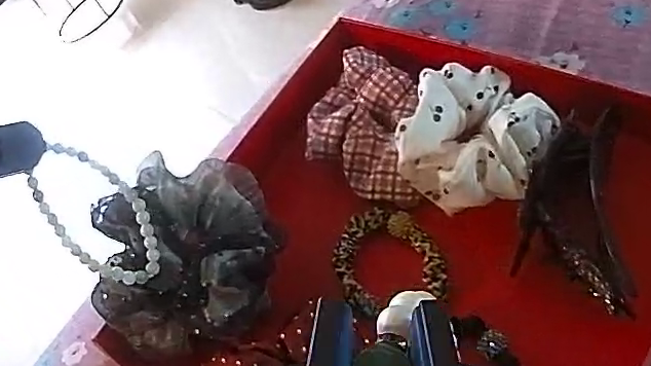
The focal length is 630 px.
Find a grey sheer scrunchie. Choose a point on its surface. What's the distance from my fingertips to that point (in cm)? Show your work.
Where the fingertips would meet: pixel (378, 326), depth ~ 12.9 cm
Grey sheer scrunchie: pixel (189, 256), depth ~ 28.1 cm
Ahead = object depth - fingertip depth = 28.1 - 12.9 = 15.2 cm
Right of the fingertips ~ -8.6 cm
Down from the fingertips ~ 1.2 cm
Straight-line distance = sqrt(ahead**2 + right**2 + down**2) = sqrt(15.2**2 + (-8.6)**2 + 1.2**2) = 17.5 cm
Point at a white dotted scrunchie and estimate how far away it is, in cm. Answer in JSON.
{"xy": [466, 133], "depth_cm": 30.4}
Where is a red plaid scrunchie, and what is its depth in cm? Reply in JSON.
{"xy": [348, 122], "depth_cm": 32.8}
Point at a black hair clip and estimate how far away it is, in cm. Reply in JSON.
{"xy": [574, 205], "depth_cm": 26.4}
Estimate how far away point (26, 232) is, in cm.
168.4
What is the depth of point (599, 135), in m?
0.268
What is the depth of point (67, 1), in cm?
250.7
